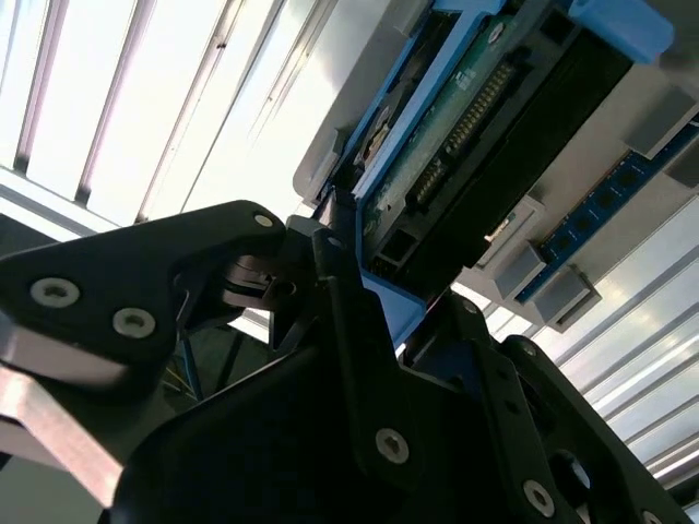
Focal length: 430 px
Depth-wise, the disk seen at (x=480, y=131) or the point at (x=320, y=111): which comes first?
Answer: the disk seen at (x=480, y=131)
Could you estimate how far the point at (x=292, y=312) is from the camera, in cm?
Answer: 11.7 cm
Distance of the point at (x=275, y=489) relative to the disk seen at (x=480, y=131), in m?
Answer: 0.092 m
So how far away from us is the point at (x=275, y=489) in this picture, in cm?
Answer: 6.0 cm
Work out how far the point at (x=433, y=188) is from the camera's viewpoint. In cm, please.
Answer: 11.8 cm
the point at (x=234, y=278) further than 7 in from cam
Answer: no
